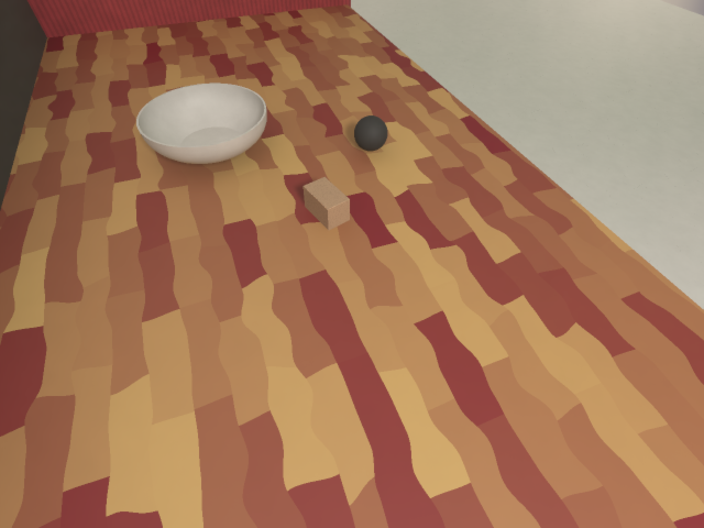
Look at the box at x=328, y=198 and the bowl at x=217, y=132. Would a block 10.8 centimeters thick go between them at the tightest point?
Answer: Yes
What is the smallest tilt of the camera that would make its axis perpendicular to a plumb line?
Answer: 50°
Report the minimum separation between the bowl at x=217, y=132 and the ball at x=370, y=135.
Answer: 17.1 centimeters
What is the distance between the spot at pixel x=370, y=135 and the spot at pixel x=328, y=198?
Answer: 19.6 centimeters
